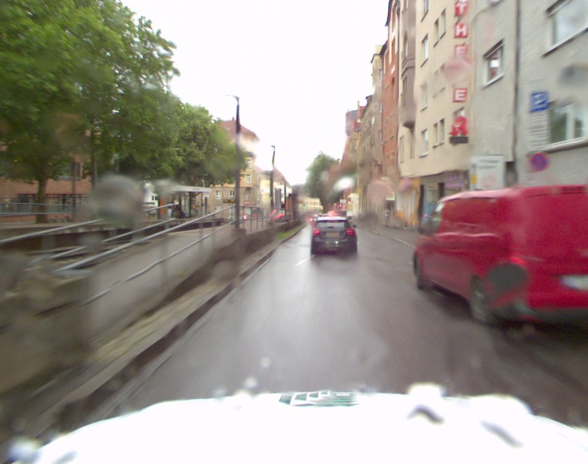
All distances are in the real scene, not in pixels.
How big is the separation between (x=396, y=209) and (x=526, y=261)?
35191mm

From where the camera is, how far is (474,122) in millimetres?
19003

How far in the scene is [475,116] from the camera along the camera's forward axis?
18.8m

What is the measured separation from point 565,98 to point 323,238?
8465 mm

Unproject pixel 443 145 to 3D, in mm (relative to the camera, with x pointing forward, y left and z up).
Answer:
(24062, -7648, 4398)

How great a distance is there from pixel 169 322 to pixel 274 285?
13.2 feet

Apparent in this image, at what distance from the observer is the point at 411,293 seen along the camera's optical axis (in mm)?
8668

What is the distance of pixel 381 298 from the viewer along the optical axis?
8.24 meters

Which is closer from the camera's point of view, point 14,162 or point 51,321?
point 51,321

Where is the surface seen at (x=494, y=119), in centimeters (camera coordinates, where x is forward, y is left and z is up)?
(1688, -727, 399)

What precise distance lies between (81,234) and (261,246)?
10.1 metres

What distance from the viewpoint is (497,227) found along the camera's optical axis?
566 centimetres

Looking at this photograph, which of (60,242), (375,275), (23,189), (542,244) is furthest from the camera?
(23,189)

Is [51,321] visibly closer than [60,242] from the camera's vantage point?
Yes

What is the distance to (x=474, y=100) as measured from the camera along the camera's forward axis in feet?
62.5

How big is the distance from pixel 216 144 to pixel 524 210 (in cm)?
6433

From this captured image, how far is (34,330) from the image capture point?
365 centimetres

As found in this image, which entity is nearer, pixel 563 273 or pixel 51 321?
pixel 51 321

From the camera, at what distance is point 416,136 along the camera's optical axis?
1199 inches

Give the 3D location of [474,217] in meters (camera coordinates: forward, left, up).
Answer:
(6.47, -2.48, 0.20)

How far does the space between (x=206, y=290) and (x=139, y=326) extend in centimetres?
284

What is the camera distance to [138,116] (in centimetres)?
2950

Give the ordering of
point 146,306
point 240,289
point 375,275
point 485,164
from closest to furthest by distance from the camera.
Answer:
point 146,306
point 240,289
point 375,275
point 485,164
